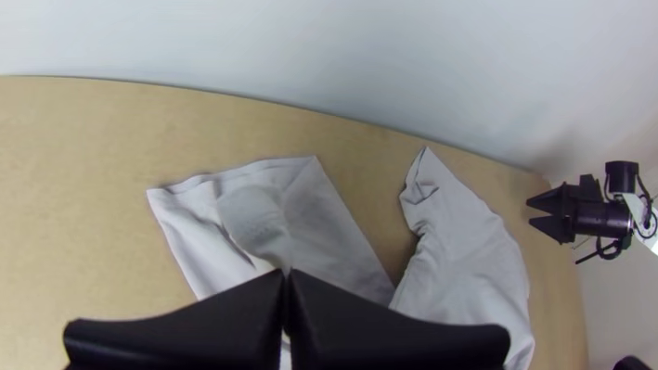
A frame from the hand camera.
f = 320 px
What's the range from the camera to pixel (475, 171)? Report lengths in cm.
56.2 centimeters

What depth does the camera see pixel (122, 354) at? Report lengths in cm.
3.3 centimeters

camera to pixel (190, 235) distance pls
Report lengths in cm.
28.7 centimeters

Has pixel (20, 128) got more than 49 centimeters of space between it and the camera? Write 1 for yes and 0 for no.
0

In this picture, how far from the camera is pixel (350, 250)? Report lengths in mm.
359 millimeters

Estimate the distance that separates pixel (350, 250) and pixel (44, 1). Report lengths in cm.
45.8 centimeters

